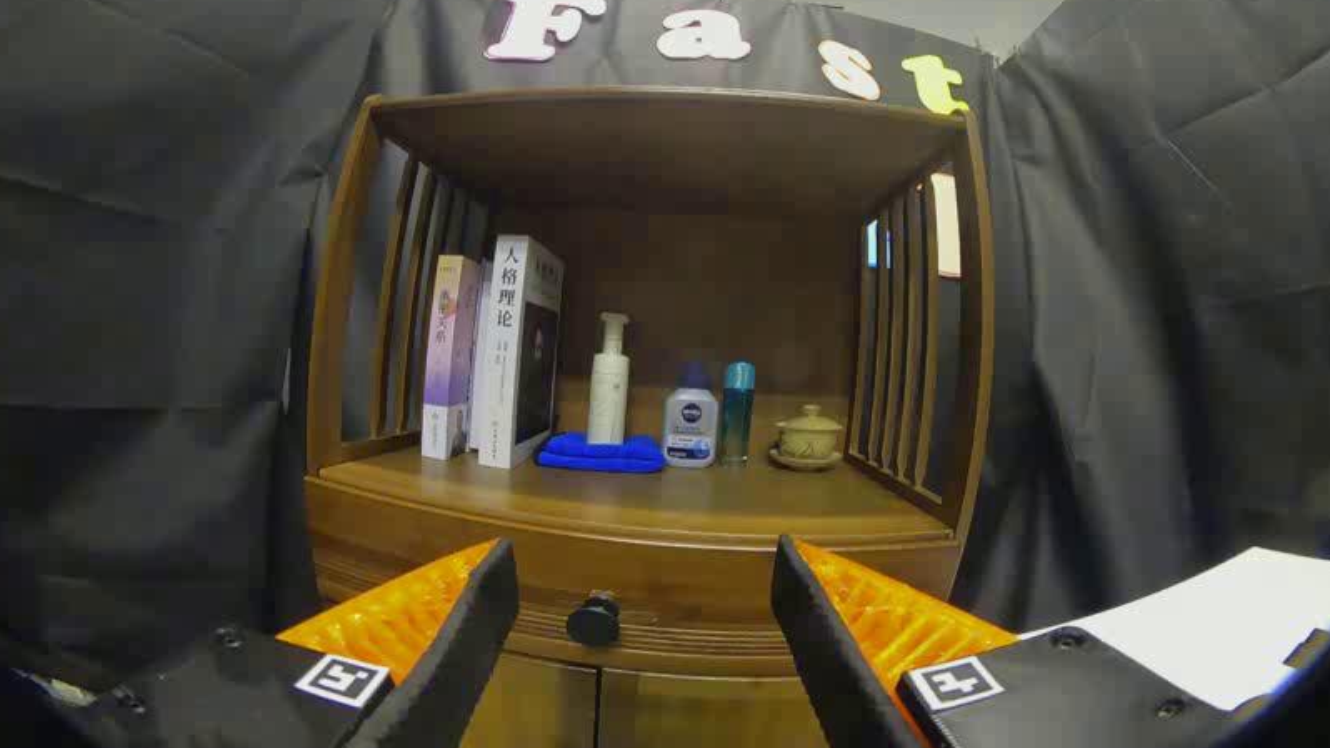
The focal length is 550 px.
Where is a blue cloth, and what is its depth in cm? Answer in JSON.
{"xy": [570, 452], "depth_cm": 55.7}
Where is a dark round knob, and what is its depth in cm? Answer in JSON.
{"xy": [592, 622], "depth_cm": 30.7}
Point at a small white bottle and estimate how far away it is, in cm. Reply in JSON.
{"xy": [607, 369], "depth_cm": 62.9}
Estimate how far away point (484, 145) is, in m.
0.528
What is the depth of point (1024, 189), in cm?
124.1
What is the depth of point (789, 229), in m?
0.750
